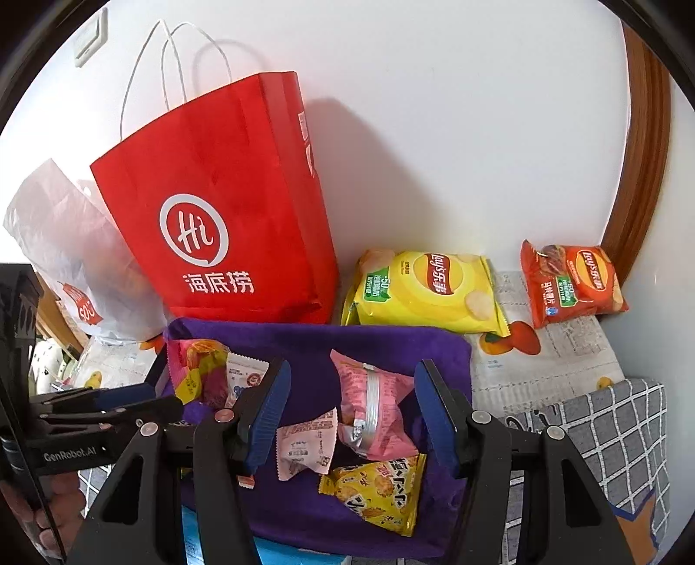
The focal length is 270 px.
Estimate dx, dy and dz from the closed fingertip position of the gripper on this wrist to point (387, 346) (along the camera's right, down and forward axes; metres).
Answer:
(0.032, 0.013, 0.131)

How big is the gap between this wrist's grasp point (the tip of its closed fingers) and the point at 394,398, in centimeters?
8.0

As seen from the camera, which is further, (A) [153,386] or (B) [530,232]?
(B) [530,232]

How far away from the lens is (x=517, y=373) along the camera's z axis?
23.9 centimetres

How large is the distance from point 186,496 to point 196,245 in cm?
24.2

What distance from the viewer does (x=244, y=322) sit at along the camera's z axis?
0.288 m

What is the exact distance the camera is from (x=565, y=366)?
0.231 metres

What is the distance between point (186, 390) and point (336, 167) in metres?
0.277

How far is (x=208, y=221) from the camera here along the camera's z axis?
8.17 inches

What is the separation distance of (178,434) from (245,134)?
179 millimetres

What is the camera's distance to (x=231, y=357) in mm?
206

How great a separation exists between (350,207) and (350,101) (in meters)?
0.129

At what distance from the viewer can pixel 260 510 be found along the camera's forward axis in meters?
0.163

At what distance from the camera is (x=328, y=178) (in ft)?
0.951

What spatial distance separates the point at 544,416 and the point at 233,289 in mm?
340

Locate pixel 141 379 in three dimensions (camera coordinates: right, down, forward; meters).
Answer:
(-0.297, 0.116, 0.274)

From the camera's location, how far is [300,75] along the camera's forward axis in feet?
0.672

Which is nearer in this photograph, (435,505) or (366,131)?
(435,505)

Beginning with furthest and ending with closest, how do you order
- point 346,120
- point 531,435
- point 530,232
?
point 530,232 → point 346,120 → point 531,435

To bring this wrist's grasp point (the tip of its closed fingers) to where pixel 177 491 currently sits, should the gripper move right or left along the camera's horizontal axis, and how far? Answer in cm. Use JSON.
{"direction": "left", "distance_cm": 5.3}

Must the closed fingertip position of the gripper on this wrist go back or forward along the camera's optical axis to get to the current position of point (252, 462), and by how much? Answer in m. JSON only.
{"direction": "back", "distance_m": 0.067}

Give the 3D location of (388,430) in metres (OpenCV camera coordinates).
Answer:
(0.027, 0.102, 0.184)

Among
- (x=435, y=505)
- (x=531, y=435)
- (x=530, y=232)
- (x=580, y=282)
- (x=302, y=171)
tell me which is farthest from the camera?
(x=530, y=232)

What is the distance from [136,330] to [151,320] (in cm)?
3.4

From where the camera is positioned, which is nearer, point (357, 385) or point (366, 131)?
point (357, 385)

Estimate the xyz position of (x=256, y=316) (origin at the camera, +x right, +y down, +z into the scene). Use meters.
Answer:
(-0.107, 0.023, 0.285)

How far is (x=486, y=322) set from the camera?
26.6cm
